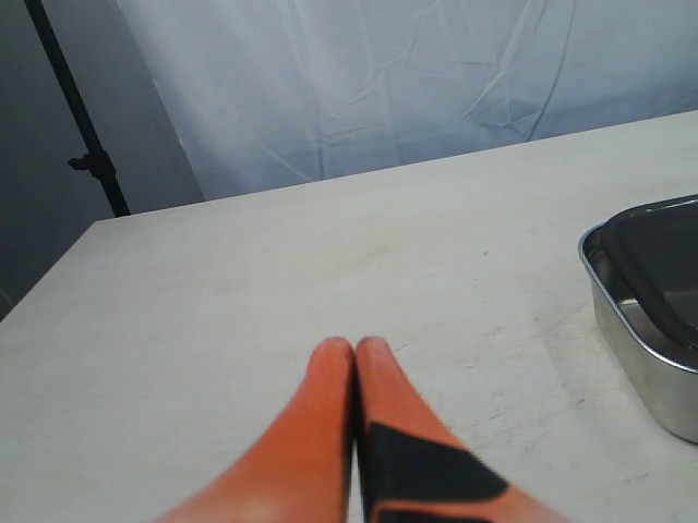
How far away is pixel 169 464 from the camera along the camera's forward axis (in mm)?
360

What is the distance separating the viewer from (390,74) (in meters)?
0.710

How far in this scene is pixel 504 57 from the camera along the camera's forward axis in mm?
691

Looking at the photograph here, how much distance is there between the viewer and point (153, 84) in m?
0.736

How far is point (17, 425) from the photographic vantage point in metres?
0.427

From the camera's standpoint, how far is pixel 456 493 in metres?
0.063

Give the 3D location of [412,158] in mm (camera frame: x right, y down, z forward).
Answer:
(93, -113, 772)

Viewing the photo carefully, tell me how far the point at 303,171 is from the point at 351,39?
202mm

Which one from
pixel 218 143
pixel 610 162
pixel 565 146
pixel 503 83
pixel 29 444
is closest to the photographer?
pixel 29 444

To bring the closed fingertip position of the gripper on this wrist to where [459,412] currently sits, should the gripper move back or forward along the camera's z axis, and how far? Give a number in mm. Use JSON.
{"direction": "forward", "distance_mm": 228}

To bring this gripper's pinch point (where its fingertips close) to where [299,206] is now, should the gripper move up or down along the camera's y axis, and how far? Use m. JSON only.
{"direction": "up", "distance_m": 0.069}

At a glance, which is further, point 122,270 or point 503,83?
point 503,83

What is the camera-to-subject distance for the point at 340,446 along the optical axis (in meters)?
0.077

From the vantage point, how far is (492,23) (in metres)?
0.670

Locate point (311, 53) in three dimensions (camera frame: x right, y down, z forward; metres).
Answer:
(-0.047, -0.238, 0.701)

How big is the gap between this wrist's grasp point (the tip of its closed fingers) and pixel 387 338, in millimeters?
307

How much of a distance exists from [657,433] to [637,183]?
31.0cm

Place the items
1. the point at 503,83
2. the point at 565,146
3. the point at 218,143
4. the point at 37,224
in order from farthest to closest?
the point at 37,224 > the point at 218,143 > the point at 503,83 > the point at 565,146

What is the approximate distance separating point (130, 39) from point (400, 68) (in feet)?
1.161

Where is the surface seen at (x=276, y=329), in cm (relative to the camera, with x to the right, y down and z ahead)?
(-6.1, 8.0, 46.0)

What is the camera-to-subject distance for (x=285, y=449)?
7.5 cm

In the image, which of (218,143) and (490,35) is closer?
(490,35)

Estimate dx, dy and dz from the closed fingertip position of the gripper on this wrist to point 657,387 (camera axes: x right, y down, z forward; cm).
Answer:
(16.3, 4.8, 16.9)

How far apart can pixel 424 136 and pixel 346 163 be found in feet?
0.391

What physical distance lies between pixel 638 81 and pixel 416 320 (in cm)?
49.5

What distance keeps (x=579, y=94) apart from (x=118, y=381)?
0.639m
